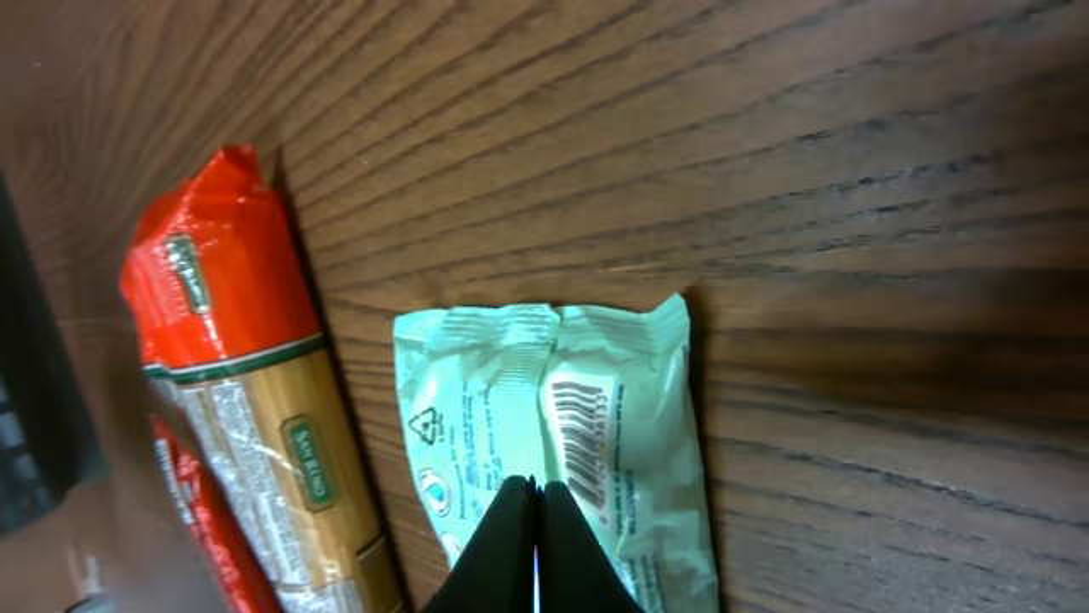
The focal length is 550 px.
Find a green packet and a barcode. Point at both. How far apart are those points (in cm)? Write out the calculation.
Green packet: at (541, 389), depth ≈ 11.4 cm
Barcode: at (581, 399), depth ≈ 10.7 cm
Gap across the image ≈ 0.8 cm
Depth gap = 11.4 - 10.7 = 0.7 cm
Straight-line distance = sqrt(gap across the image^2 + depth gap^2) = sqrt(0.8^2 + 0.7^2) = 1.1 cm
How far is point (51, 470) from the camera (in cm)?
46.1
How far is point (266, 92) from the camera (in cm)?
17.7
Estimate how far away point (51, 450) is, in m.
0.46
